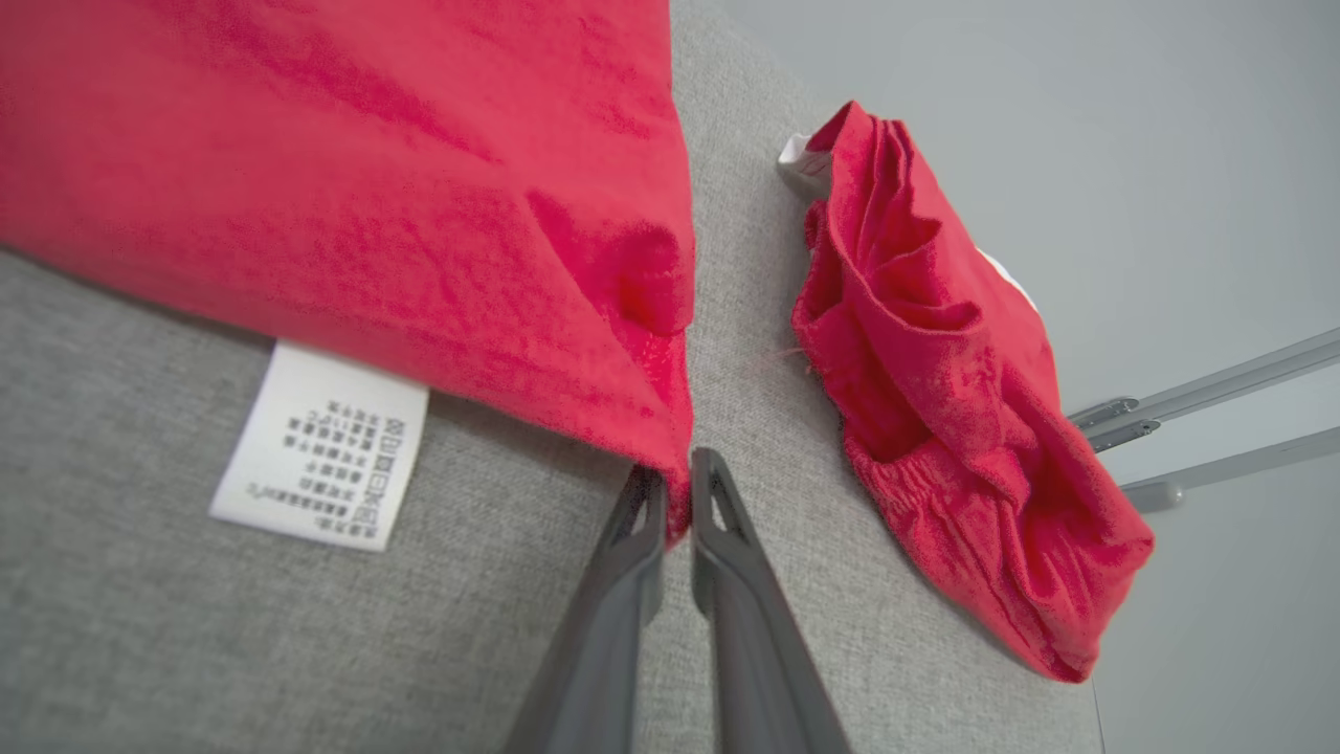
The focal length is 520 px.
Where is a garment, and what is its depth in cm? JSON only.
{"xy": [1017, 525], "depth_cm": 14.7}
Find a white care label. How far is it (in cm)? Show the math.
Position in the image: (318, 472)
Edges: (295, 535), (353, 362)
Apparent span = sqrt((353 - 295)**2 + (535 - 362)**2) = 182 px
True span ~ 2.9 cm
Depth = focal length * true span / apparent span = 520 * 2.9 / 182 = 8.3 cm
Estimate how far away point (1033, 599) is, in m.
0.139
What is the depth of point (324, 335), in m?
0.084
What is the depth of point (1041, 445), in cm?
13.1
